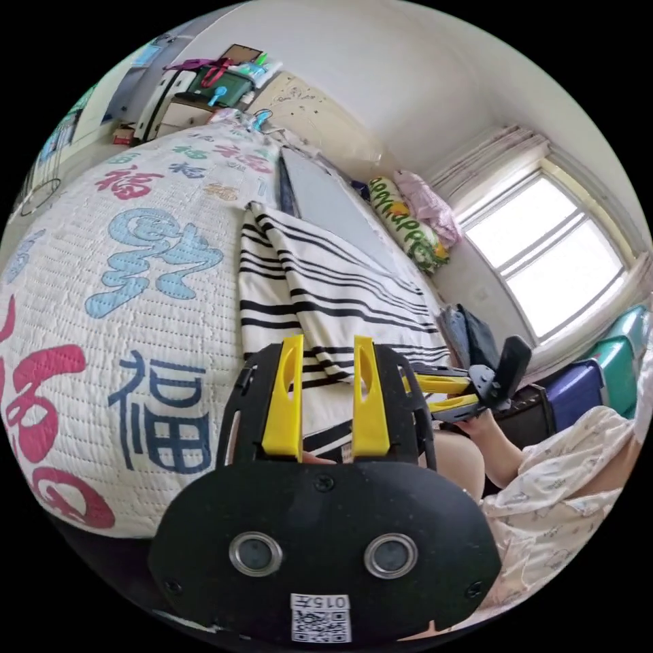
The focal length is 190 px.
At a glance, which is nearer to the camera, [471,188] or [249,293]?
[249,293]

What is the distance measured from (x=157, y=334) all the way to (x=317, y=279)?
28.3cm

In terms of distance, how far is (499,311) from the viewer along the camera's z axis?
4.788 feet

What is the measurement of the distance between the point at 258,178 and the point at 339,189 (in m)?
0.935

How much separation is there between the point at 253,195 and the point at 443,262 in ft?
7.177

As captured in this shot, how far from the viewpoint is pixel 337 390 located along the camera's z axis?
264mm

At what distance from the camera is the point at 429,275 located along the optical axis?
2.047 meters

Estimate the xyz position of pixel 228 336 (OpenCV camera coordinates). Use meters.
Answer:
(-0.120, 0.004, 0.212)

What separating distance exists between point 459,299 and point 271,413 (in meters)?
2.302

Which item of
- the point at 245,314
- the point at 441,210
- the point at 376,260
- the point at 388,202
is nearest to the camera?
the point at 245,314

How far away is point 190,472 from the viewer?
0.117m

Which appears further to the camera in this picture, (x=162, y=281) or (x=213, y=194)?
(x=213, y=194)

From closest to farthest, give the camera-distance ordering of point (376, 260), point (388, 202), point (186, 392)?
1. point (186, 392)
2. point (376, 260)
3. point (388, 202)

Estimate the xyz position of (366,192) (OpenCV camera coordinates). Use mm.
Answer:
(482, -1732, 1963)

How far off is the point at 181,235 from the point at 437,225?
206.8cm

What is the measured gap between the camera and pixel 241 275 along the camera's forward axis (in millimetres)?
265

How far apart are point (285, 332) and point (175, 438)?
0.186 meters

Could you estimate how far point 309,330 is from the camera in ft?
0.913

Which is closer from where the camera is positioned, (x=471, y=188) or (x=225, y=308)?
(x=225, y=308)

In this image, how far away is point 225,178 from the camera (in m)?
0.360

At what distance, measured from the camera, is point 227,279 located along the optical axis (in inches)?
9.89

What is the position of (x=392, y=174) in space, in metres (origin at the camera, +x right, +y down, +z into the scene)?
(0.918, -2.267, 2.082)

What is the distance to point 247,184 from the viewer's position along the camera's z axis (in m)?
0.411
